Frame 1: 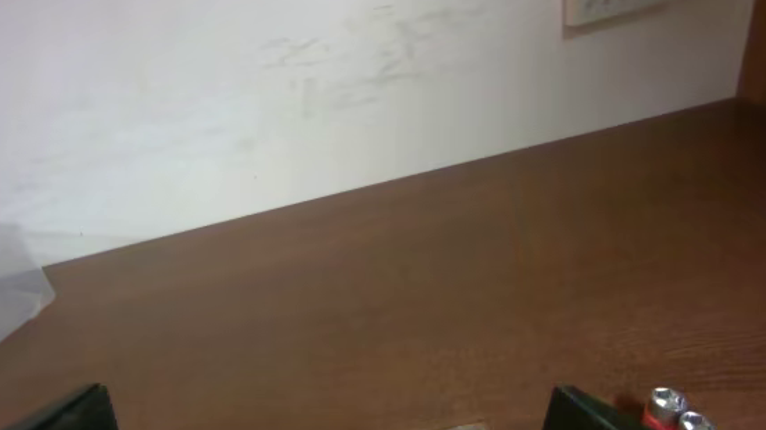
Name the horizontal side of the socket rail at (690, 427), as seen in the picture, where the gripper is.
left

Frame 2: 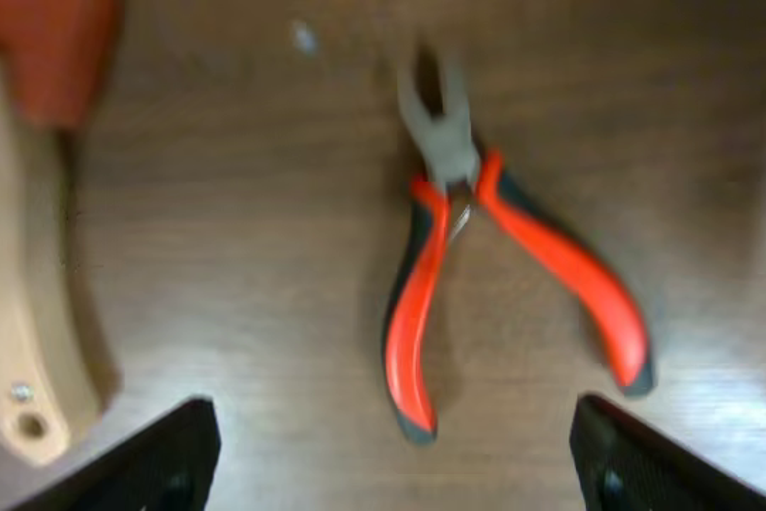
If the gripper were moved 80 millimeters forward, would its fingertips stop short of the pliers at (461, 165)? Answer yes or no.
no

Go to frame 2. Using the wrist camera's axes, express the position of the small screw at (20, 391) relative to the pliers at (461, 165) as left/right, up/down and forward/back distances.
left: 136 millimeters; down: 66 millimeters; forward: 27 millimeters

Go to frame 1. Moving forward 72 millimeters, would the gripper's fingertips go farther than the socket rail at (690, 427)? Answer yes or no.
no

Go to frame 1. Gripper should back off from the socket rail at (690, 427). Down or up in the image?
up

